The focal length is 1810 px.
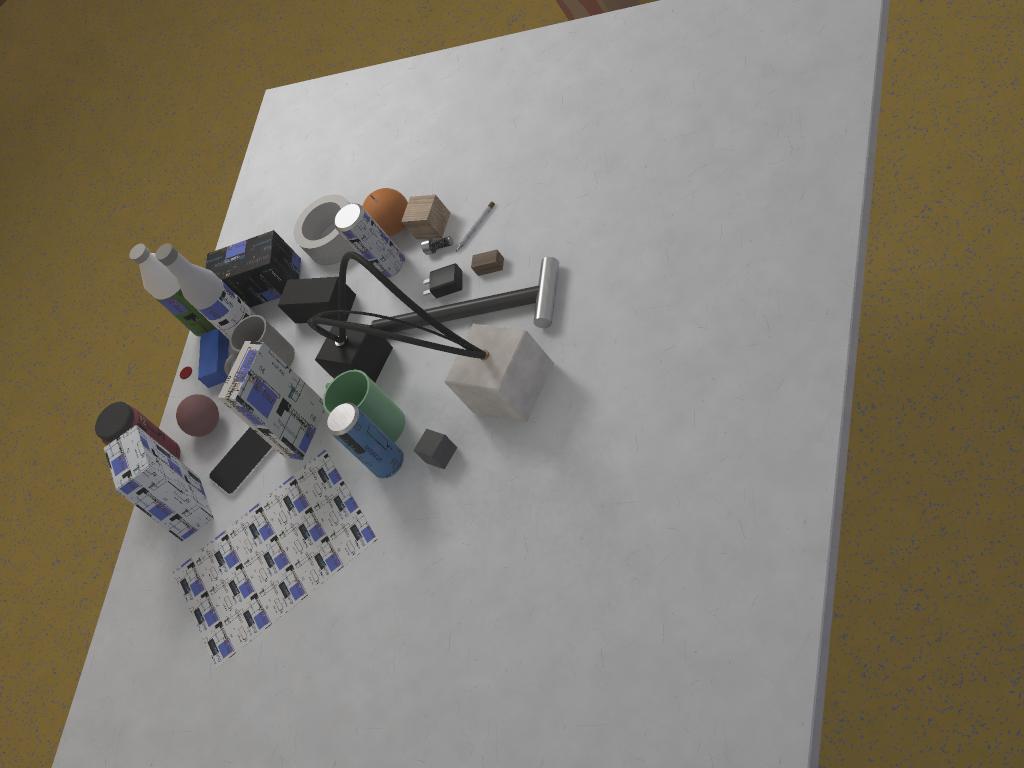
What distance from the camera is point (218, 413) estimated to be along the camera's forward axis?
9.286 feet

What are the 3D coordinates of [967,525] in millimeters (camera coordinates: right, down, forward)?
(780, 242, 3096)

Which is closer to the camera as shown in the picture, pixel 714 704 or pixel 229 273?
pixel 714 704

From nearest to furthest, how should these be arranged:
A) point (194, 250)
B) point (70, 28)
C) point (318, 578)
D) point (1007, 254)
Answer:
1. point (318, 578)
2. point (1007, 254)
3. point (194, 250)
4. point (70, 28)

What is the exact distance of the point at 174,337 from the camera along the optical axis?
14.345 ft

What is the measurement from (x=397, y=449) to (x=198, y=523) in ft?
1.163

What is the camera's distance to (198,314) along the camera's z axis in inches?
114.87

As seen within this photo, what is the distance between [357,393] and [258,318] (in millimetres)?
260

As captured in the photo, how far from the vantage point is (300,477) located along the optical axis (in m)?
2.701

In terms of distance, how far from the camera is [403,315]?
2.746 meters

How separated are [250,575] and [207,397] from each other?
1.087ft

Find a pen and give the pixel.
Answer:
[476,225]

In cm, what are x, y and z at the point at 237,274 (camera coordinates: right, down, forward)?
(-44.0, -17.5, 289.4)

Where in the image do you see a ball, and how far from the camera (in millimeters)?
(197, 415), 2800 millimeters

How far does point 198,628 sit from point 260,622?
11.1cm

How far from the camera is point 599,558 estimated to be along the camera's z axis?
2363 mm

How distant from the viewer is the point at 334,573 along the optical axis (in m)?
2.567

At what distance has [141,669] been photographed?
2645mm

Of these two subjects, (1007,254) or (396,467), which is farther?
(1007,254)
